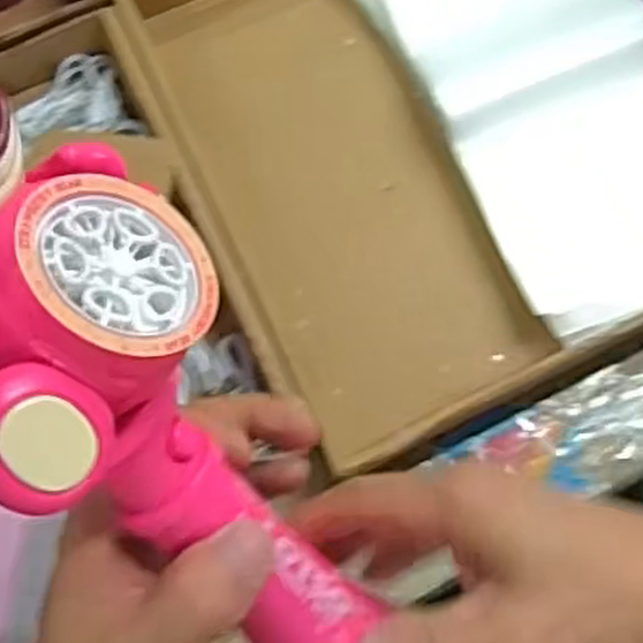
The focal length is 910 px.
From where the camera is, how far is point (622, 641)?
0.955ft

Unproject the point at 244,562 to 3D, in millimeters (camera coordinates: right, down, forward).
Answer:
(-22, 70, 282)

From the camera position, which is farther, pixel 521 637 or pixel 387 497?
pixel 387 497

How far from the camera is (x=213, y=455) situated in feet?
0.952

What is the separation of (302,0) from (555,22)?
0.193 metres

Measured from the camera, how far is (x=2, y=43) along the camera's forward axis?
0.634 metres

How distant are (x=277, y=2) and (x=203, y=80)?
8.4 centimetres

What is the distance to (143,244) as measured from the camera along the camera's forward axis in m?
0.250

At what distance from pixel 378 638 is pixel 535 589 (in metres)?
0.052

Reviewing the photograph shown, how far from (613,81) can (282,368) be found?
12.50 inches

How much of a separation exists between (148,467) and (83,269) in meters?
0.068

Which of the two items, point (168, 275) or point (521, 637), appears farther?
point (521, 637)

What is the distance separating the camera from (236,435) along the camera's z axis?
0.306 metres

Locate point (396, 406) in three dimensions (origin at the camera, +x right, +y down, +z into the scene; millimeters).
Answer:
(50, 54, 614)

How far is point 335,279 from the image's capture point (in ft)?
2.095

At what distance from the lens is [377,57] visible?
26.91 inches

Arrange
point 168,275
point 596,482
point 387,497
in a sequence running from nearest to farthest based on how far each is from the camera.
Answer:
point 168,275, point 387,497, point 596,482

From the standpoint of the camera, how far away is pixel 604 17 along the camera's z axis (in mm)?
636

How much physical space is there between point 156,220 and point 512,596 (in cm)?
15.6

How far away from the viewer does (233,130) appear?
684 millimetres

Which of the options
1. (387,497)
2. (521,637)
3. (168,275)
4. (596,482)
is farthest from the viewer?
(596,482)

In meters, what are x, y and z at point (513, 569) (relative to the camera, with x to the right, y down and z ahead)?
(0.059, 0.075, 0.293)
